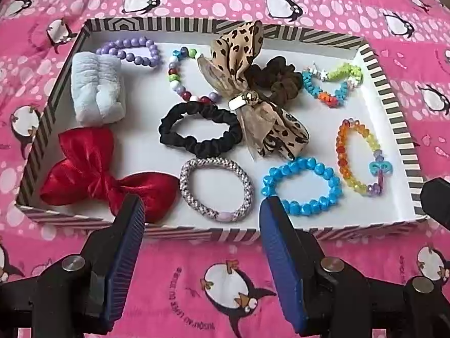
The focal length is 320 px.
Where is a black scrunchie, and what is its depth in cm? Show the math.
Location: (211, 147)
Edges: (166, 115), (237, 144)
Apparent size = √((237 − 166)² + (144 − 115)²) = 77 px
True size ≈ 6.7 cm
Depth = focal length × true size / apparent size = 320 × 6.7 / 77 = 27.8 cm
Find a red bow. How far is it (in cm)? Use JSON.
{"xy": [80, 177], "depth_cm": 23.2}
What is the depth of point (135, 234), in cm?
10.4
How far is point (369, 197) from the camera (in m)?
0.254
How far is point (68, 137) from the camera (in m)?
0.247
